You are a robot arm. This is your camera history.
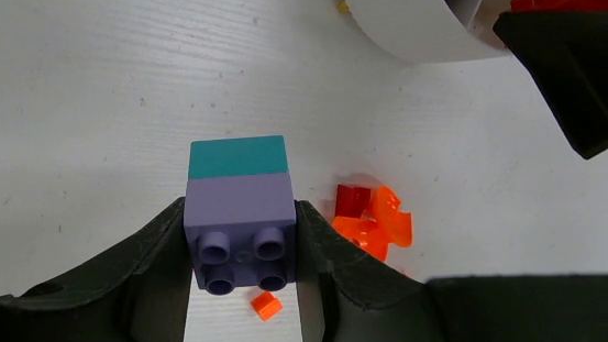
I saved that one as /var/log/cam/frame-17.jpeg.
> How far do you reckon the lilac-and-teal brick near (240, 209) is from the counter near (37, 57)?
roughly 17.5 centimeters
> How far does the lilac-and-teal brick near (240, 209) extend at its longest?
roughly 4.8 centimeters
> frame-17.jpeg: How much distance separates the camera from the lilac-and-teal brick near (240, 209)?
roughly 12.4 centimeters
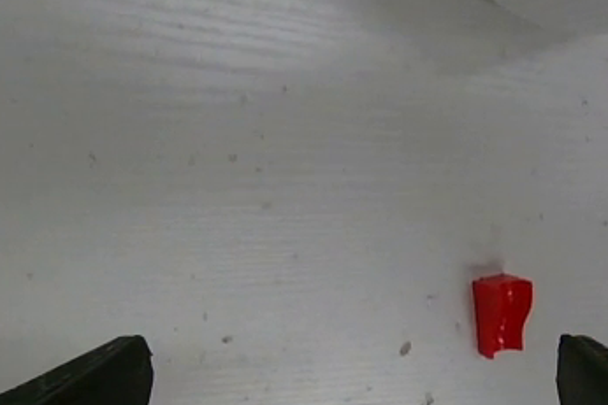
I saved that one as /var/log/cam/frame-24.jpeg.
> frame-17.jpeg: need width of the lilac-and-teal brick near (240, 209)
roughly 3.2 centimeters
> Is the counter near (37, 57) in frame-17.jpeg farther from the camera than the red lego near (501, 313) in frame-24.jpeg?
no
